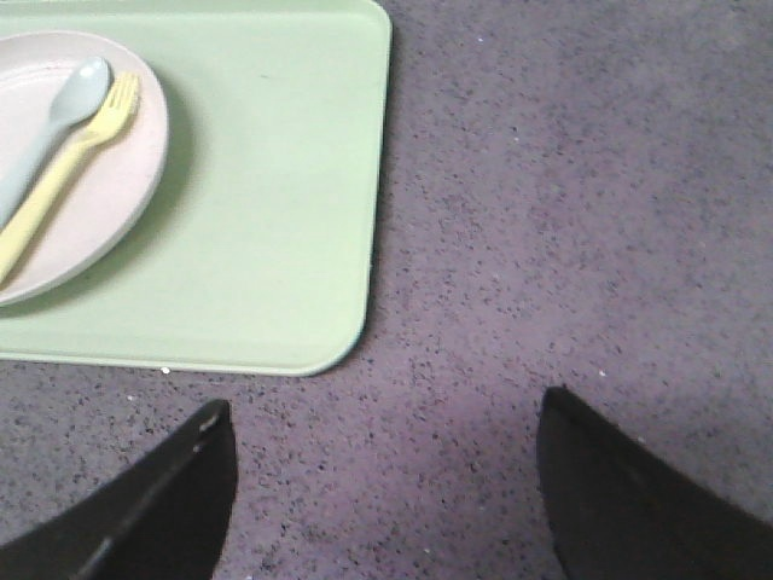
How much do the fingers need to go left or right to get in line with the green tray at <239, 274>?
A. 0.084 m to the left
B. 0.084 m to the right
A
How much do the fingers need to go left or right to get in line with the plate at <109, 196>?
A. 0.167 m to the right
B. 0.167 m to the left
B
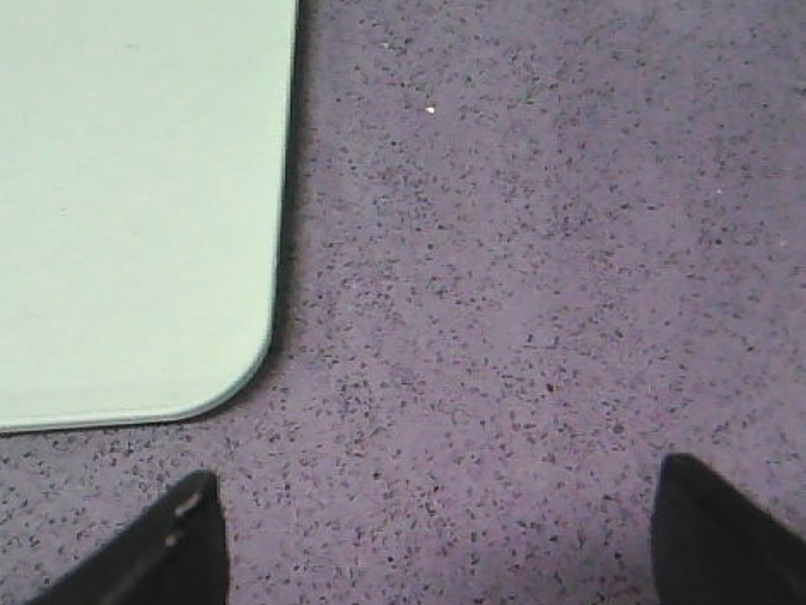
How much do the fingers need to go left or right to get in line with the green tray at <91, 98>?
A. 0.164 m to the left
B. 0.164 m to the right
A
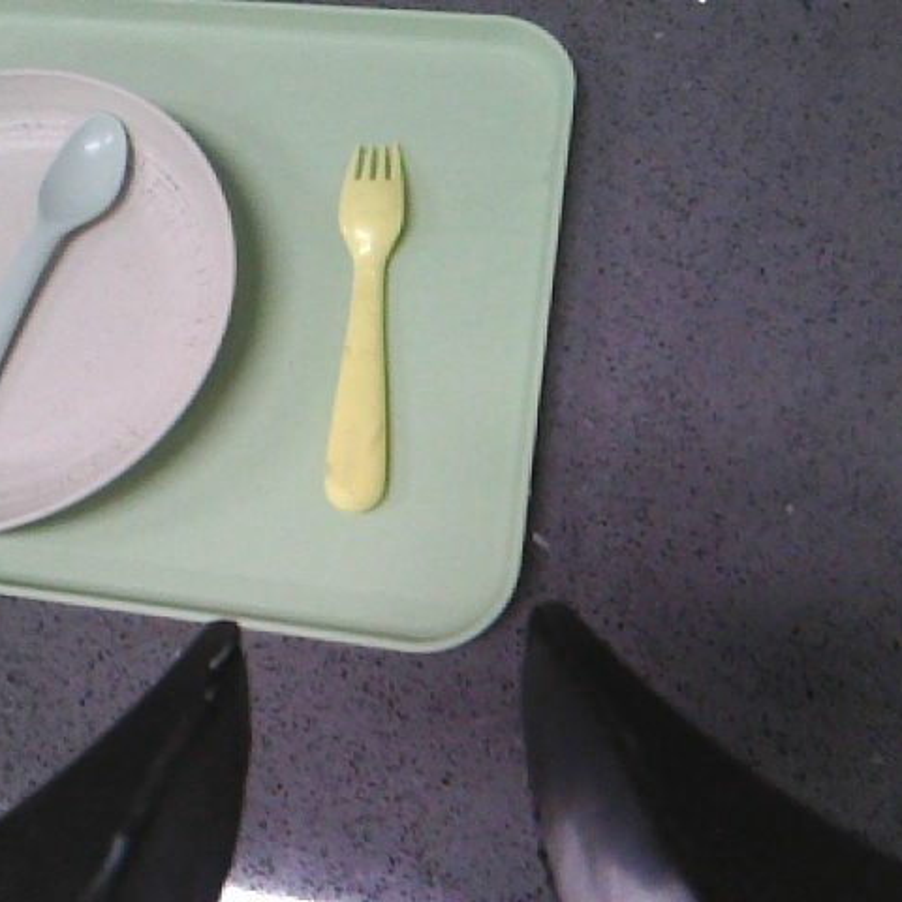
How much do the fingers need to go left or right to get in line with the yellow fork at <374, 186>?
0.007 m to the left
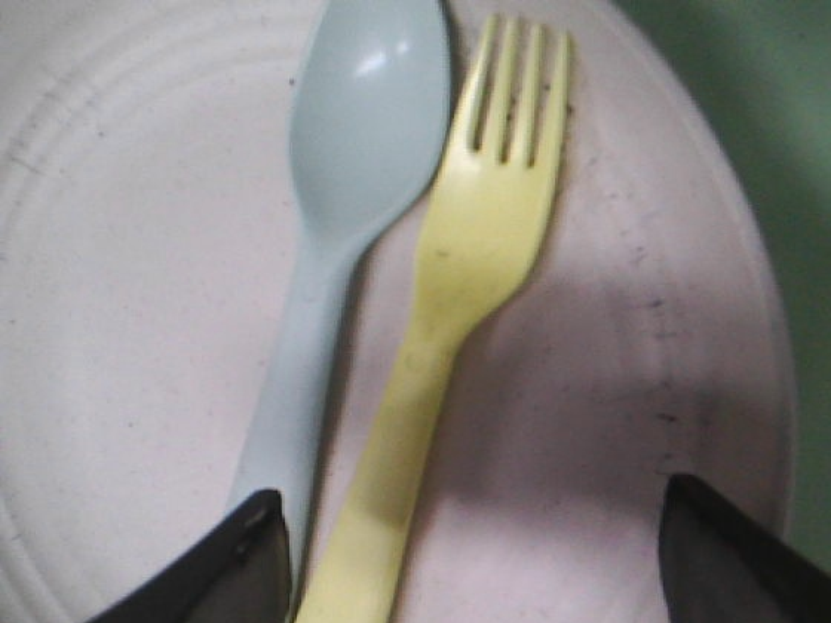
How much do the fingers need to go left or right to get in line with the yellow fork?
0.001 m to the right
